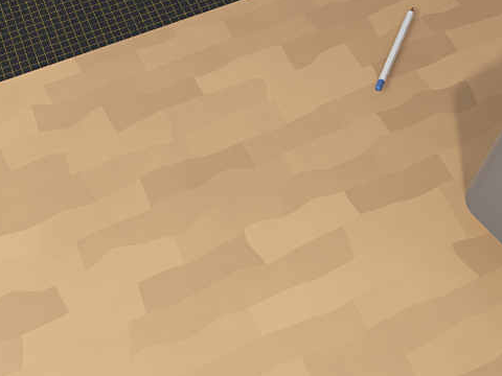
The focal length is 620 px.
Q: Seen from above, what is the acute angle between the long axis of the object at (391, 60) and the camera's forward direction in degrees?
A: 28
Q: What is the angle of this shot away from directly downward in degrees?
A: 27
